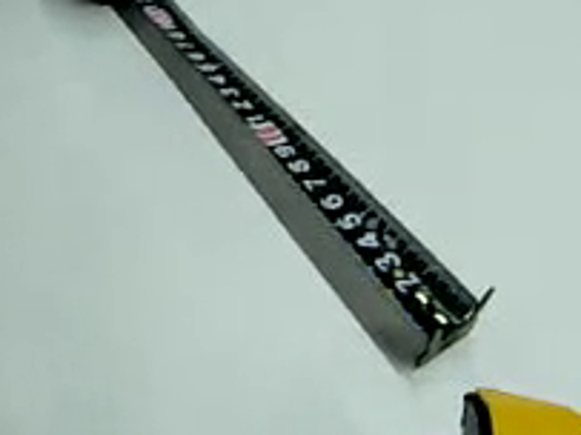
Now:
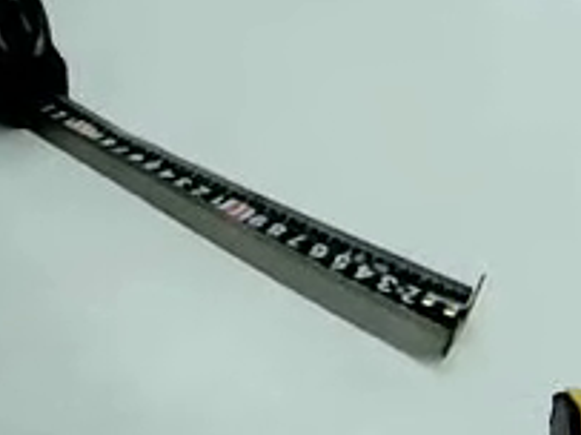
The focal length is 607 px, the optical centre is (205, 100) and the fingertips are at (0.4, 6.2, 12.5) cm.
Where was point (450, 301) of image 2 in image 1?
[446, 308]
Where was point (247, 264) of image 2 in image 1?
[259, 195]
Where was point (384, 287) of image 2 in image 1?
[383, 265]
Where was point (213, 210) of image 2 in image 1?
[246, 128]
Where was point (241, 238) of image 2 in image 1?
[262, 165]
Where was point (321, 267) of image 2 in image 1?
[326, 220]
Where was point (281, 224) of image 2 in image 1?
[307, 161]
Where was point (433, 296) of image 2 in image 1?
[429, 294]
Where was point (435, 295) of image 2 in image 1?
[432, 293]
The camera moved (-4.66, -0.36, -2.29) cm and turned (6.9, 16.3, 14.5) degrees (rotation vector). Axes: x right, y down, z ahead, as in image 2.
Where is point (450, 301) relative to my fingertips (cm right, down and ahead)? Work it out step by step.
Same point in image 1: (446, 308)
Lens distortion: large, but it mostly cancels out here
Corrected for the turn = (446, 308) rotated by (-6.9, -16.3, -14.5) degrees = (320, 328)
Disparity in x = 320 - 450 = -130 px
Pixels from centre = 320 - 205 = 115 px
Depth = (focal length × move right - pixels from centre × move ahead) / disparity = (607 × (-4.66) - 115 × (-2.29)) / (-130) = (-2828.62 - (-263.35)) / (-130) = -2565.27 / (-130) = 19.7 cm
Right of the camera ≈ 8.9 cm
Down from the camera ≈ 7.3 cm
From the fingertips = (right, down, depth) - fingertips = (8.9, 7.3, 19.7) - (0.4, 6.2, 12.5) = (8.5, 1.1, 7.2) cm
Between the fingers? no
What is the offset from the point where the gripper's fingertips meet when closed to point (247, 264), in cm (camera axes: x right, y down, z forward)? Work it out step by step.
Same point in image 1: (259, 195)
Lens distortion: small
Corrected for the turn = (259, 195) rotated by (-6.9, -16.3, -14.5) degrees = (118, 278)
Disparity in x = 118 - 247 = -129 px
Pixels from centre = 118 - 205 = -87 px
Depth = (focal length × move right - pixels from centre × move ahead) / disparity = (607 × (-4.66) - (-87) × (-2.29)) / (-129) = (-2828.62 - 199.23) / (-129) = -3027.85 / (-129) = 23.5 cm
Right of the camera ≈ 1.7 cm
Down from the camera ≈ 6.5 cm
From the fingertips = (right, down, depth) - fingertips = (1.7, 6.5, 23.5) - (0.4, 6.2, 12.5) = (1.3, 0.3, 11.0) cm
Between the fingers? no
